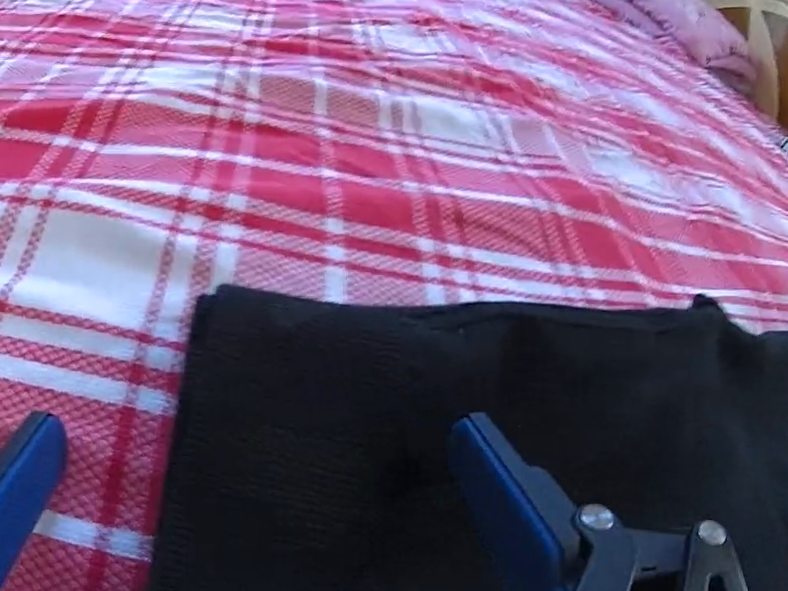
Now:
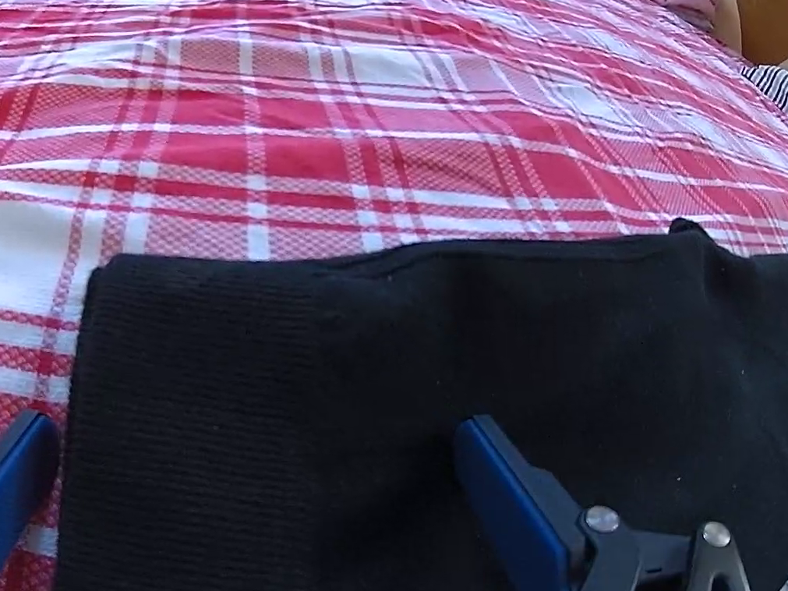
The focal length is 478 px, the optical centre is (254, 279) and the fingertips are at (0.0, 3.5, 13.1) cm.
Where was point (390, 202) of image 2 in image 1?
[450, 257]
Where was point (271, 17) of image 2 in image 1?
[341, 58]
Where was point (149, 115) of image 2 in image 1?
[231, 146]
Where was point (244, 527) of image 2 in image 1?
[326, 538]
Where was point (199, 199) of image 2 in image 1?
[284, 236]
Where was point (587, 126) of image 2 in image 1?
[626, 197]
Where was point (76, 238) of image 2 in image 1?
[168, 260]
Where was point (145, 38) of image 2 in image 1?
[223, 66]
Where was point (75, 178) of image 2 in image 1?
[167, 201]
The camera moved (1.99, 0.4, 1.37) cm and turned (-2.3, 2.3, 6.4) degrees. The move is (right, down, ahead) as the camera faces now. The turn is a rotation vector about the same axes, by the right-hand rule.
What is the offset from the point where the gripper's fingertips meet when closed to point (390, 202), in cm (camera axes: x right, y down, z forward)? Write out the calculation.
Match in image 1: (450, 257)
Lens distortion: too large to triangulate
Estimated depth ~ 16.7 cm
Right of the camera ~ 4.9 cm
Down from the camera ~ -2.8 cm
Offset = (right, down, depth) - fingertips = (4.9, -2.8, 16.7) - (0.0, 3.5, 13.1) = (4.9, -6.3, 3.6) cm
Would the fingertips close on that exact spot? no
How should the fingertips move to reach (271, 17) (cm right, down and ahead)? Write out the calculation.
Match in image 1: (341, 58)
Lens distortion: too large to triangulate
Estimated depth ~ 29.2 cm
Right of the camera ~ 1.2 cm
Down from the camera ~ -18.0 cm
Offset = (right, down, depth) - fingertips = (1.2, -18.0, 29.2) - (0.0, 3.5, 13.1) = (1.2, -21.5, 16.1) cm
Would the fingertips close on that exact spot? no
